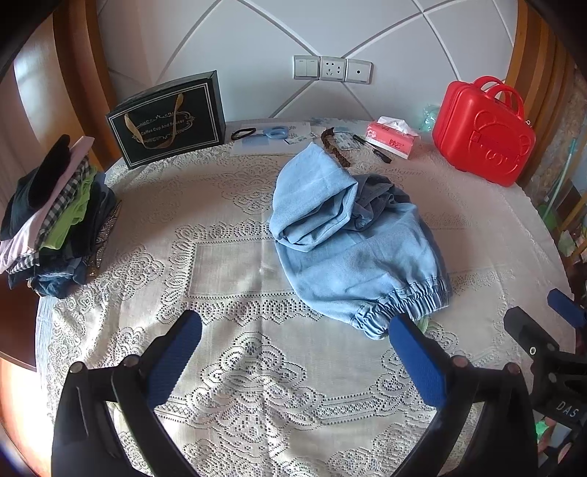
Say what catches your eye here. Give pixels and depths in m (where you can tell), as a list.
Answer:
- pen [370, 146]: 0.472 m
- tissue pack [392, 137]: 0.433 m
- red case [484, 132]
- blue garment [348, 249]: 0.251 m
- black gift bag [168, 117]: 0.380 m
- lace tablecloth [234, 385]

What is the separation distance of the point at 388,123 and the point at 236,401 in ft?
1.999

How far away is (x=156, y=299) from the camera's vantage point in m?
0.275

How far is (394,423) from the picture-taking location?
18.7 centimetres

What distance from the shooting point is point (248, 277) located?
0.971 feet

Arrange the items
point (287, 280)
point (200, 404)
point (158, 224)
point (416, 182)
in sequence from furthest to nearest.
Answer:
point (416, 182)
point (158, 224)
point (287, 280)
point (200, 404)

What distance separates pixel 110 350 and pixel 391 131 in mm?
683

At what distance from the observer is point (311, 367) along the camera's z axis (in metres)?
0.234

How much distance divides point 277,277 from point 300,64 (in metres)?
0.629

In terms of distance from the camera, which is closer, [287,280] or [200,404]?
[200,404]

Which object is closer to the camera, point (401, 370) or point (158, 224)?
point (401, 370)

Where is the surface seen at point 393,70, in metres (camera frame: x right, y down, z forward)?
(0.327, -0.580, 0.511)

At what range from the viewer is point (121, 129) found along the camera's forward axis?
1.167 feet

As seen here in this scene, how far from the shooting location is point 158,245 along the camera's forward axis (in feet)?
1.070

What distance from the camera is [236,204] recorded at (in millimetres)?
371

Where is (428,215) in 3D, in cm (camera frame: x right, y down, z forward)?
(25.2, -6.1, 36.3)

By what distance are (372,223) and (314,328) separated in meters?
0.156

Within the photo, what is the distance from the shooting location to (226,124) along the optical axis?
545 mm
